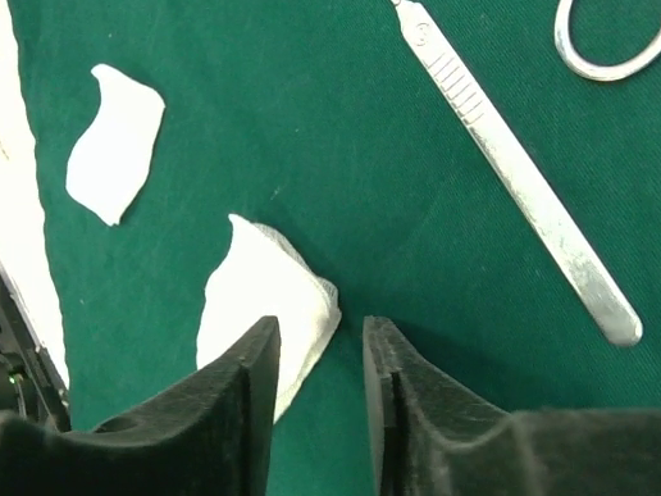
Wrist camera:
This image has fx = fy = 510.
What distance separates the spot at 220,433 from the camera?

0.075 m

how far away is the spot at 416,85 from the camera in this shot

0.144 m

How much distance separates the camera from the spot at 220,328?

0.195 m

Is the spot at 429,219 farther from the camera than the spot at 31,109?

no

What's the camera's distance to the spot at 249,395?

0.096 m

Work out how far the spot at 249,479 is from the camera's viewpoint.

0.096 m

